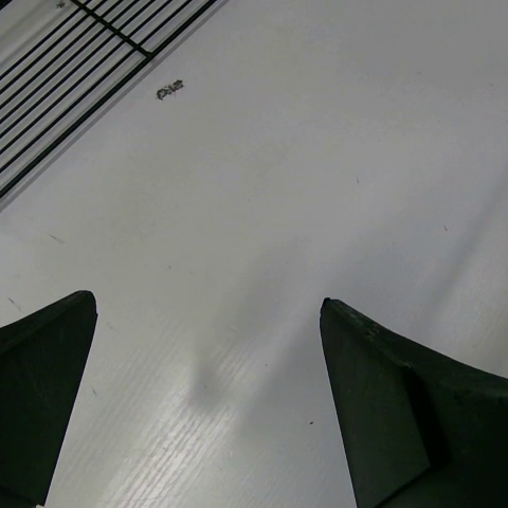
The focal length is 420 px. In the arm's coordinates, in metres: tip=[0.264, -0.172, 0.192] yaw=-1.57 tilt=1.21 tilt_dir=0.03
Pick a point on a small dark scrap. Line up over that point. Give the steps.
Small dark scrap: at (169, 90)
Spot straight below the gripper: (237, 354)
Gap right in the image ≈ -0.062 m
Gap up in the image ≈ 0.244 m
Image right, in the arm's axes = (cos(yaw), sin(yaw)) = (cos(-1.57), sin(-1.57)) = (0.001, -1.000)
Image up, in the arm's axes = (-sin(yaw), cos(yaw)) = (1.000, 0.001)
Move = gap right * image right + gap up * image up = -0.062 * (0.001, -1.000) + 0.244 * (1.000, 0.001) = (0.244, 0.062) m
Target = tip + move = (0.264, -0.172) + (0.244, 0.062) = (0.508, -0.110) m
Length of the move = sqrt(0.244^2 + 0.062^2) = 0.252 m
Lined up already (within 0.02 m)? 0.252 >= 0.02, so no
